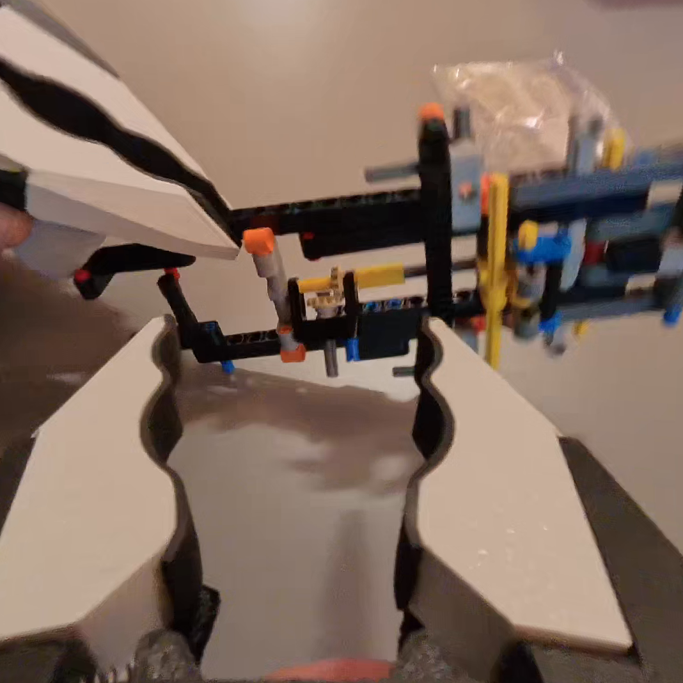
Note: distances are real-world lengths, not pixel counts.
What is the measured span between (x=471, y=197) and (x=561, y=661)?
0.12 m

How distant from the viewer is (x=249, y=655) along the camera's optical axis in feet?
0.53

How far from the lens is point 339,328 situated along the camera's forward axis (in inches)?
7.16

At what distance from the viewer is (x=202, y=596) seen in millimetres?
169

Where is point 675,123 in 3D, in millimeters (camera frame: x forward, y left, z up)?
(335, -198, 130)

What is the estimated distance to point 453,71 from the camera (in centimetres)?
34.4

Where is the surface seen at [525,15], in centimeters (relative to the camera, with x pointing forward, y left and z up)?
(38.8, -12.6, 22.8)

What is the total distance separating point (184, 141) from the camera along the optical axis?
290 millimetres

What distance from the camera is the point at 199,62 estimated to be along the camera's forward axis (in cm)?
32.9

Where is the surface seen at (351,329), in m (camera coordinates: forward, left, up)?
(0.181, -0.002, 0.004)

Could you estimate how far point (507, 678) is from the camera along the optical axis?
0.212 feet

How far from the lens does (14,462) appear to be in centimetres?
7.9

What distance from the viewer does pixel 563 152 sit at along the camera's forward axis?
0.31m
